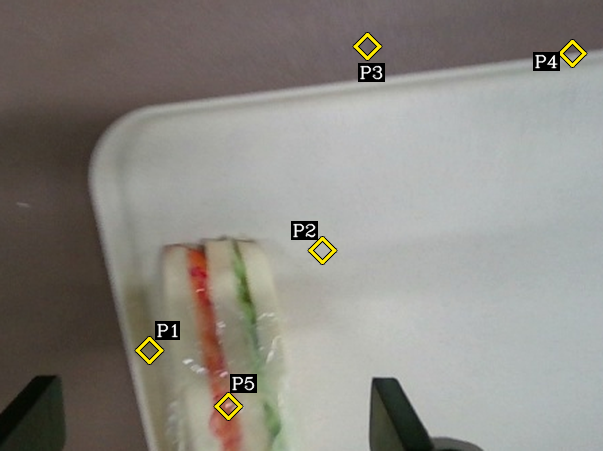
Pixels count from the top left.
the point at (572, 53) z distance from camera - 0.26 meters
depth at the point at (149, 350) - 0.26 meters
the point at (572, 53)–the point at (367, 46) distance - 0.10 meters
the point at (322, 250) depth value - 0.27 meters
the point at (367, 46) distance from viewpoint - 0.24 meters
